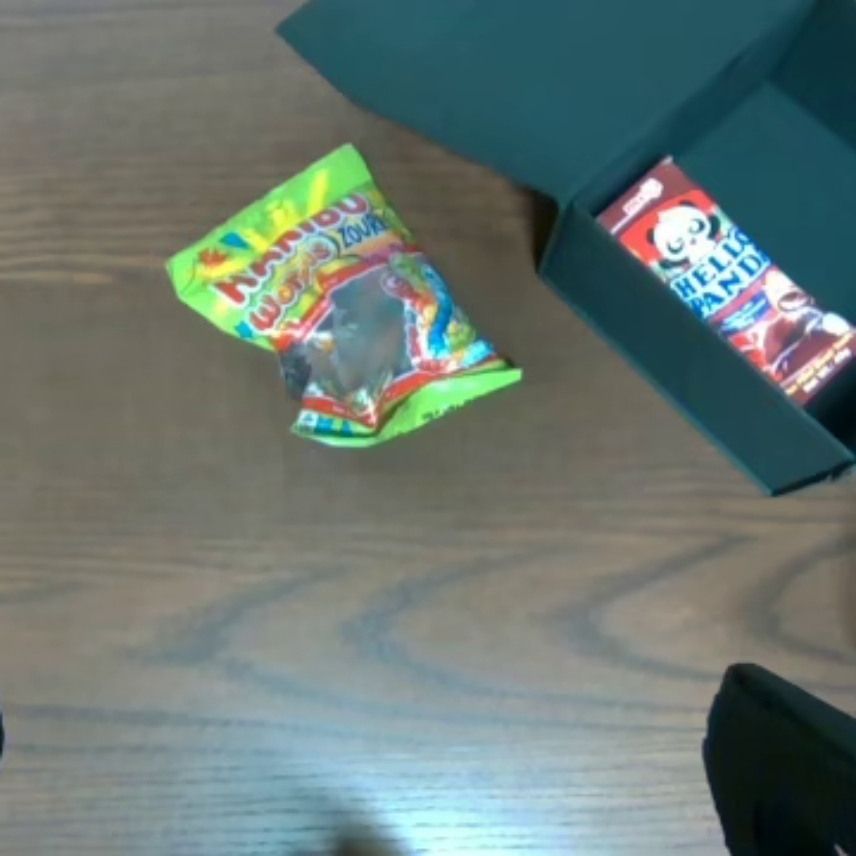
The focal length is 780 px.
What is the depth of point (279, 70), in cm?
50.1
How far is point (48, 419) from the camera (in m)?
0.453
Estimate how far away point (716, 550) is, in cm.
41.3
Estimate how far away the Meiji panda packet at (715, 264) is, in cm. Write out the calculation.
Physical span ≈ 13.8 cm
Endpoints: (630, 188), (836, 372)
Span in pixels = √((836 - 630)² + (372 - 188)²) = 276 px
Depth = focal length · physical span / span in pixels = 780 · 13.8 / 276 = 39.0 cm
